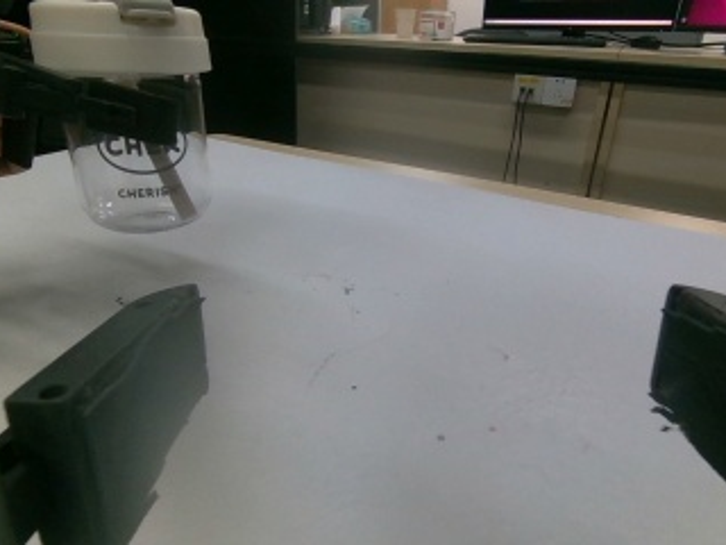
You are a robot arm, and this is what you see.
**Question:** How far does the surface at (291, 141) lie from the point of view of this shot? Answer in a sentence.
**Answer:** I'd say 1494 mm.

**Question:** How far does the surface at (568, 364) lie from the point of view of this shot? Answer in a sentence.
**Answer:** I'd say 235 mm.

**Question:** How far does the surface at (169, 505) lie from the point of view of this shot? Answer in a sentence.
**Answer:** I'd say 171 mm.

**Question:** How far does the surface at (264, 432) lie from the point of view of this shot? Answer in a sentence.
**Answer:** I'd say 200 mm.

